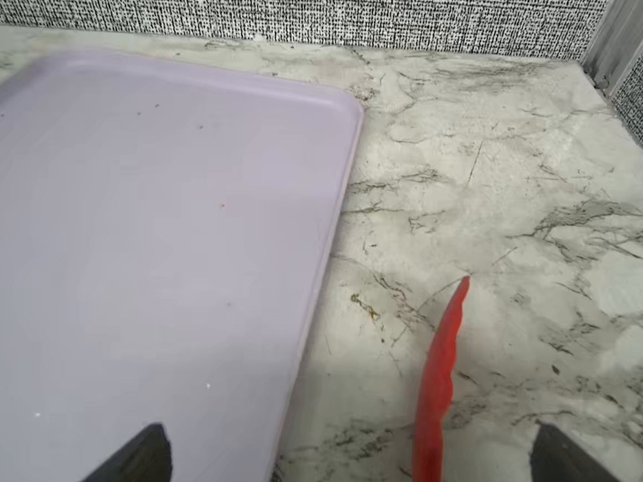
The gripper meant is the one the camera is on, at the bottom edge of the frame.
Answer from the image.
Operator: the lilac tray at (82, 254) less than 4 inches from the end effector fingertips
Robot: no
